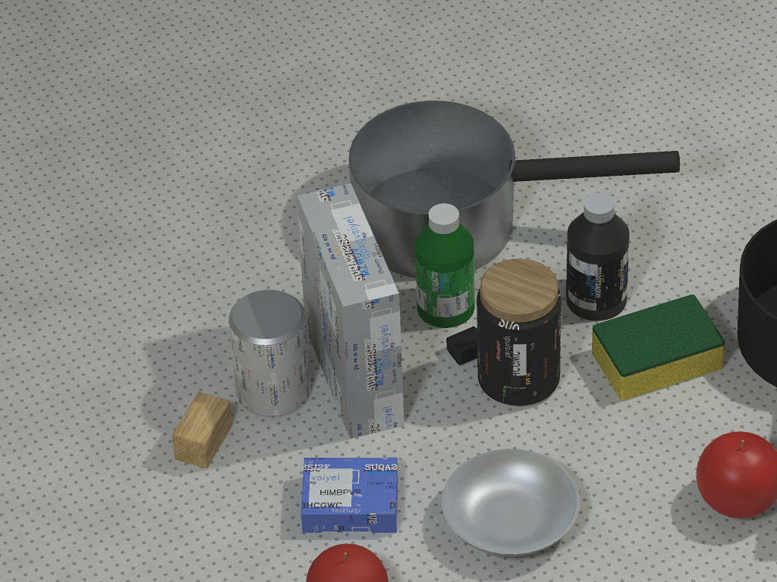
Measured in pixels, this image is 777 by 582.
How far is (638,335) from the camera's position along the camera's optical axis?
3017 millimetres

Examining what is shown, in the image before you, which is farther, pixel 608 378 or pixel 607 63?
pixel 607 63

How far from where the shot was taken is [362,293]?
9.394 ft

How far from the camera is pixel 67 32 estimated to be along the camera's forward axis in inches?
134.72

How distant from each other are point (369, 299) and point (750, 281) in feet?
1.421

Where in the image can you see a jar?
[518, 332]

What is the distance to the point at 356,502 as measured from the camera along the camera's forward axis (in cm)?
289.2

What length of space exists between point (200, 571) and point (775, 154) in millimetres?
806

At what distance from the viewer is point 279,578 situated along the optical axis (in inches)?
112.88

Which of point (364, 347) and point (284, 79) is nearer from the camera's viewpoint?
point (364, 347)

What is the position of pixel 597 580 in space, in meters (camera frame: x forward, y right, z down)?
(2.854, 0.194, 0.270)

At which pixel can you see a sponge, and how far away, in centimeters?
(657, 347), 300.4 centimeters

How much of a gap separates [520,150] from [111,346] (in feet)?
1.646

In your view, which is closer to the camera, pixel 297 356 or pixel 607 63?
pixel 297 356

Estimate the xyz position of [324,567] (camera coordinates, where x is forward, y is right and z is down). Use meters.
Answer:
(2.791, -0.058, 0.252)

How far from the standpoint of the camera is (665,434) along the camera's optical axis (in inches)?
117.27

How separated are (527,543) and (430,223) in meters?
0.343

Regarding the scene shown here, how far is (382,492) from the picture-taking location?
2.900m

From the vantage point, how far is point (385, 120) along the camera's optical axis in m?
3.179
